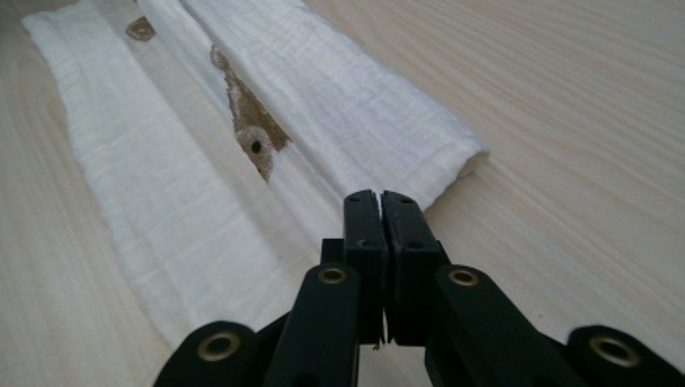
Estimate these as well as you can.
<question>How far apart are the cloth at pixel x=163, y=184 and point x=283, y=83 in real space, point to point?
A) 6.4 inches
B) 12.6 inches
C) 3.2 inches
D) 1.6 inches</question>
<answer>C</answer>
<question>What is the depth value of point x=561, y=224?
A) 37.5 inches
B) 6.3 inches
C) 20.6 inches
D) 11.4 inches</question>
<answer>B</answer>
<question>Tell me the distance from the viewpoint to point x=514, y=84.
A) 14.3 inches
B) 8.0 inches
C) 25.7 inches</question>
<answer>B</answer>
<question>Answer this for the image: point x=170, y=342 closer to the camera than the cloth at pixel x=163, y=184?
A) No
B) Yes</question>
<answer>B</answer>
<question>In this picture, how far from the camera is point x=283, y=83?
A) 4.4 inches
B) 7.5 inches
C) 2.5 inches
D) 13.0 inches</question>
<answer>B</answer>
<question>Between point x=561, y=224 and point x=170, y=342, what's the distance?
A) 6.9 inches
B) 9.7 inches</question>
<answer>A</answer>
